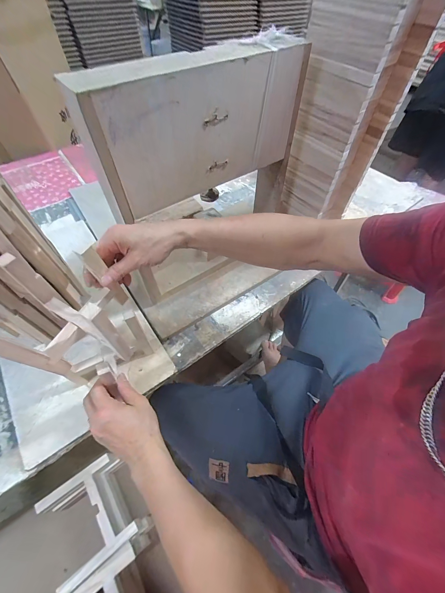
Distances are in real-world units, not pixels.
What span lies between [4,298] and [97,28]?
1904 millimetres

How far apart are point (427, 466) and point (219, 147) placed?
0.472 meters

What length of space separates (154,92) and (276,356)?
93.8 centimetres

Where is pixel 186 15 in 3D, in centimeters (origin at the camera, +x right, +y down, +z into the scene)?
(-21.8, -172.1, 152.2)

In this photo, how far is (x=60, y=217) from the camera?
796 mm

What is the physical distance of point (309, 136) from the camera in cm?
53.1

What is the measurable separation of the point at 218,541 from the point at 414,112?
1.540 meters

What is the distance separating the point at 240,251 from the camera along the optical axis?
40.6 centimetres

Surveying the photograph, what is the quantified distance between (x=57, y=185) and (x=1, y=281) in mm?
710

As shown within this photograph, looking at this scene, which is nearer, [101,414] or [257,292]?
[101,414]

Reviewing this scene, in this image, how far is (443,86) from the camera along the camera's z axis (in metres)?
0.987

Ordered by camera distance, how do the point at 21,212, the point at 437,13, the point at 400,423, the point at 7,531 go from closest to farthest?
the point at 400,423
the point at 21,212
the point at 437,13
the point at 7,531

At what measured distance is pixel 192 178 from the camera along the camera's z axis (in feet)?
1.432

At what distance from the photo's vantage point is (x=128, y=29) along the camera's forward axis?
145.9cm

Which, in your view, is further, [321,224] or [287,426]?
[287,426]

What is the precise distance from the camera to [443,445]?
156 millimetres

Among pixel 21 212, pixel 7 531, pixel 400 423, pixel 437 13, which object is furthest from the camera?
pixel 7 531

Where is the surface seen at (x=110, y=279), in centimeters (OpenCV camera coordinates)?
(-16.5, -2.5, 36.8)

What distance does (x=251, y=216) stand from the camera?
0.397 m

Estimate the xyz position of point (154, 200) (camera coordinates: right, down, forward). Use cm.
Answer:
(-11.5, -16.1, 41.9)

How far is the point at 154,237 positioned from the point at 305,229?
0.750ft

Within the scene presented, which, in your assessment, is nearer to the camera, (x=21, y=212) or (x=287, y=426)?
(x=21, y=212)

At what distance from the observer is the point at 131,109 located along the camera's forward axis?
0.309 metres
